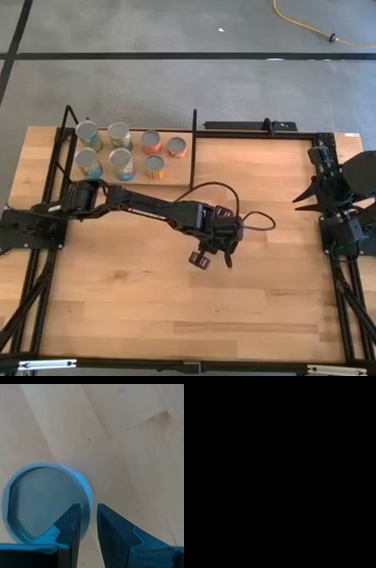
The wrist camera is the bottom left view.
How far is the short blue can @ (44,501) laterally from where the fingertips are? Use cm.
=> left 3.3 cm
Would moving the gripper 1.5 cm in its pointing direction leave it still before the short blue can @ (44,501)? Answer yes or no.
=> yes
